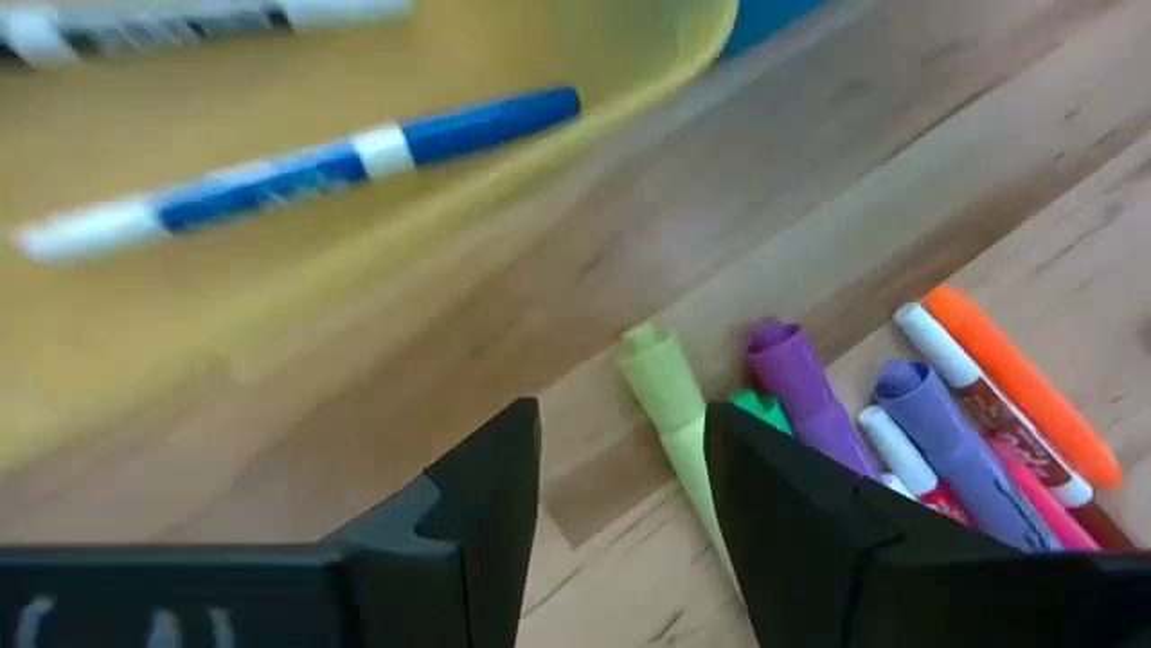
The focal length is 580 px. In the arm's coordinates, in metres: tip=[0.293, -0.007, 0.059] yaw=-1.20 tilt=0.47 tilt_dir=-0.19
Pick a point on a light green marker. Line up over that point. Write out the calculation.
Light green marker: at (664, 400)
Where the gripper would land: (576, 412)
Gap right in the picture ≈ 0.019 m
Gap up in the picture ≈ 0.004 m
Picture right, in the arm's axes = (cos(yaw), sin(yaw)) = (cos(-1.20), sin(-1.20)) = (0.362, -0.932)
Picture up, in the arm's axes = (-sin(yaw), cos(yaw)) = (0.932, 0.362)
Move = gap right × picture right + gap up × picture up = 0.019 × (0.362, -0.932) + 0.004 × (0.932, 0.362) = (0.011, -0.016) m
Goal = tip + move = (0.293, -0.007) + (0.011, -0.016) = (0.304, -0.023) m
Distance to move = √(0.011² + (-0.016)²) = 0.019 m
Lined up before the move (within 0.02 m)? 0.019 < 0.02, so yes
